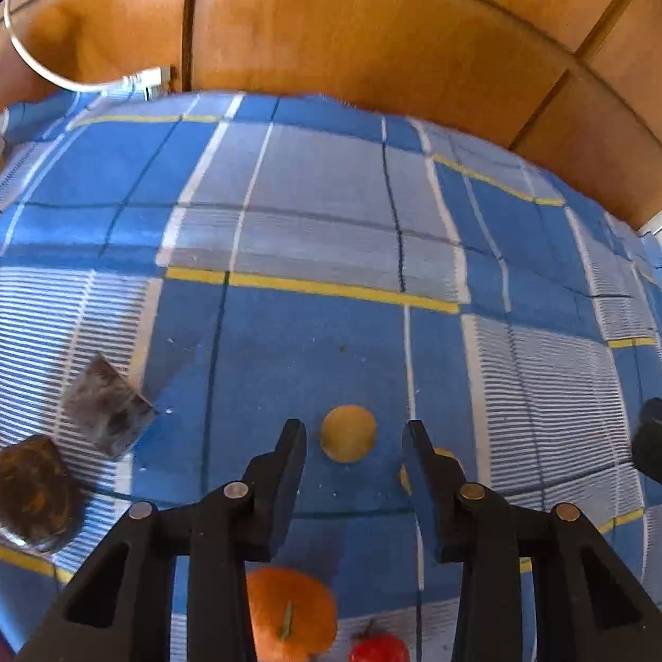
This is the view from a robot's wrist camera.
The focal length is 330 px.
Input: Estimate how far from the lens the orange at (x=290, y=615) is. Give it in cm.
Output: 8cm
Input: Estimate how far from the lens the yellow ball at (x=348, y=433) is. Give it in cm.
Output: 13cm
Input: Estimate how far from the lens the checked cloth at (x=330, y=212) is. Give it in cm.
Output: 19cm
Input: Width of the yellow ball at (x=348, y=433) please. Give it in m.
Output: 0.02m
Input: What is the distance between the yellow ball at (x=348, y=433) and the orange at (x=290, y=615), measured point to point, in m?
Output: 0.07m
